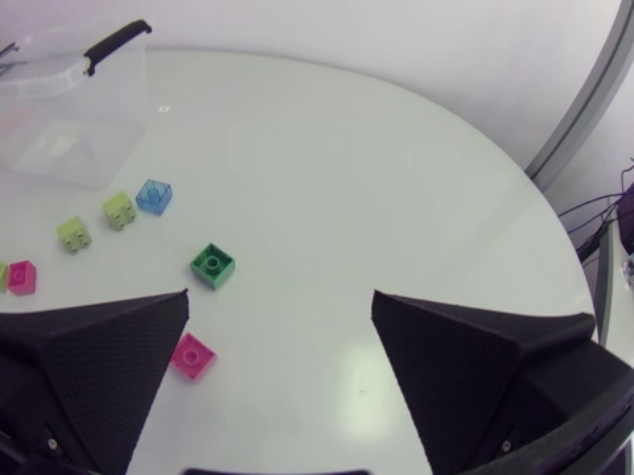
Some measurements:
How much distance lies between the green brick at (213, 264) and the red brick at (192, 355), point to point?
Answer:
That's roughly 93mm.
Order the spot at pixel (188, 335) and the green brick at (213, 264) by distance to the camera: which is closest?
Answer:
It's the spot at pixel (188, 335).
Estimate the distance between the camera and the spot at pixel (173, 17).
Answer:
495mm.
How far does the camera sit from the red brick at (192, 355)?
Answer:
It's 225mm away.
